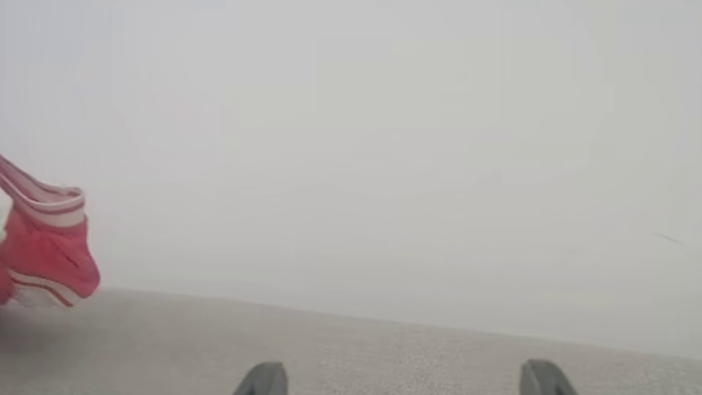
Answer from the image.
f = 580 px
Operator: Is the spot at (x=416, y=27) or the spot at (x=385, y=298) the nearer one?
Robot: The spot at (x=416, y=27)
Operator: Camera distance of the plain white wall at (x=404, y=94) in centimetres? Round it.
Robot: Approximately 51 centimetres
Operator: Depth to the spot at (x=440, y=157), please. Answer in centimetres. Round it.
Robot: Approximately 51 centimetres
